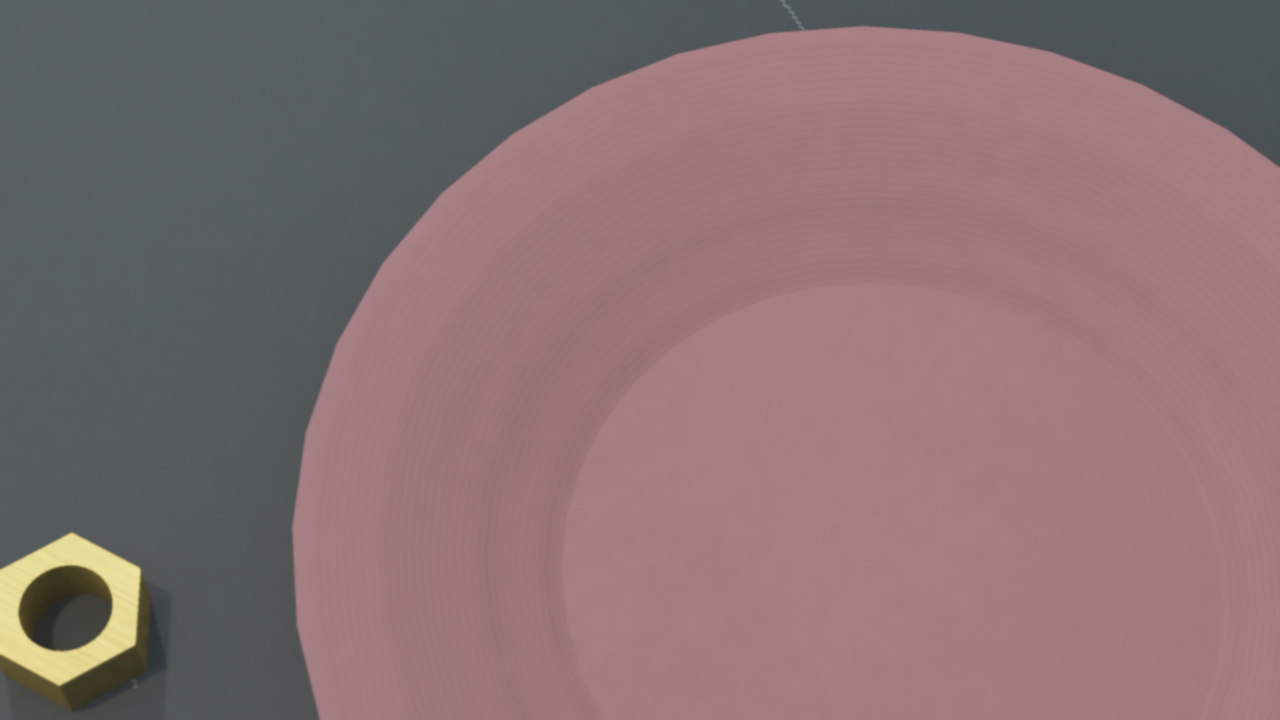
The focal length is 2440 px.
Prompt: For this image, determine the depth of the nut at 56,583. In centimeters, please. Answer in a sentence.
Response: The nut at 56,583 lies at roughly 33.6 cm from the camera.

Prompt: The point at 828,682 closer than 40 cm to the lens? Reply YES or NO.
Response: YES.

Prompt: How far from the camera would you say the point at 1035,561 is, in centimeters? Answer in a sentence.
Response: In camera coordinates, the point at 1035,561 has a depth of 34.3 cm.

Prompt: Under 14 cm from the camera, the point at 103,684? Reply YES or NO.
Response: NO.

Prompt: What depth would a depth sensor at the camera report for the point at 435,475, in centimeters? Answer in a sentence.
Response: The point at 435,475 appears at a camera distance of 33.7 cm.

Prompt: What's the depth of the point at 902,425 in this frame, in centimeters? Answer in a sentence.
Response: The depth of the point at 902,425 is 35.3 cm.

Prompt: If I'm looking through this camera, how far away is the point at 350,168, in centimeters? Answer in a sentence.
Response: Seen from the camera, the point at 350,168 lies at a depth of 37.6 cm.

